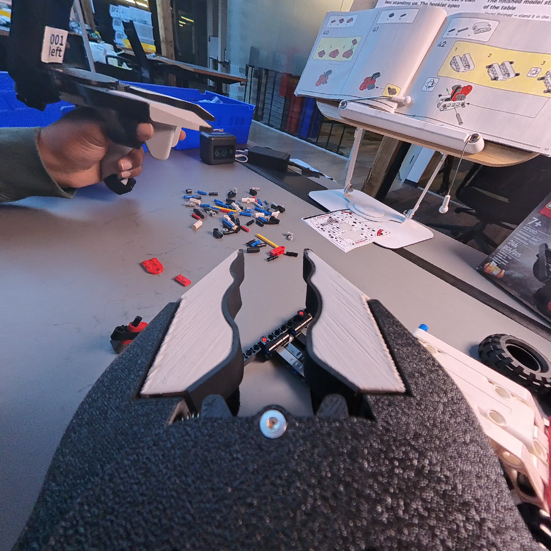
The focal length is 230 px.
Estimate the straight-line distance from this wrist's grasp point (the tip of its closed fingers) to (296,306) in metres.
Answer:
0.11

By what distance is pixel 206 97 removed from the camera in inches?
29.51

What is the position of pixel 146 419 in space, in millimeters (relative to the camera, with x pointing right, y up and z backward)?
(-31, -35, -56)

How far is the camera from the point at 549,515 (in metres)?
0.09

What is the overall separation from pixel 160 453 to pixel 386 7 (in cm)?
54.6

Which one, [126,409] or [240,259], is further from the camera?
[240,259]

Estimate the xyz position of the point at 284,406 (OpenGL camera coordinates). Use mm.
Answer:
(7, -97, -171)

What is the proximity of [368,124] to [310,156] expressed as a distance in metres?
3.69

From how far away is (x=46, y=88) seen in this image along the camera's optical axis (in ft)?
0.78

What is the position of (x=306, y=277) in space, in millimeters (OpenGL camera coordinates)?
(17, -1, -132)

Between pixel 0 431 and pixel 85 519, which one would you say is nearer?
pixel 85 519

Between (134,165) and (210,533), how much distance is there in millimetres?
368

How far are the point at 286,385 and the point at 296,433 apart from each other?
143 millimetres

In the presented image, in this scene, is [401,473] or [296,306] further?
[296,306]

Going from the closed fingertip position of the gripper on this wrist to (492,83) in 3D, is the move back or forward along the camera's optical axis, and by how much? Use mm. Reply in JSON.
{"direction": "forward", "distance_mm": 135}

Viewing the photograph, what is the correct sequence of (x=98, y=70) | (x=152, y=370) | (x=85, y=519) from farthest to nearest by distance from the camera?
(x=98, y=70) → (x=152, y=370) → (x=85, y=519)

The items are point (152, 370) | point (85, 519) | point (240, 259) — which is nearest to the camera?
point (85, 519)

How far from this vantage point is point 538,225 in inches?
11.98

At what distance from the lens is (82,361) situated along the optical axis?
170mm

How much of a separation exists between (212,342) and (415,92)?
0.44 metres

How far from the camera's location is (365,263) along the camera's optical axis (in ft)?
1.10

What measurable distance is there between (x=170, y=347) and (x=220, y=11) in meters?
7.01

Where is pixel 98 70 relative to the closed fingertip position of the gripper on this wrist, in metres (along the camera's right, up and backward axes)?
(-1.379, 1.586, -1.649)

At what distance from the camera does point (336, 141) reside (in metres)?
4.59

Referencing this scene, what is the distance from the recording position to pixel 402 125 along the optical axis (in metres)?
0.33

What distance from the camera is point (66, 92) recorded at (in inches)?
9.03

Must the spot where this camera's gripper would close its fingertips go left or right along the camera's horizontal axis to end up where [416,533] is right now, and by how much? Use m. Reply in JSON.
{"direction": "right", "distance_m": 0.023}
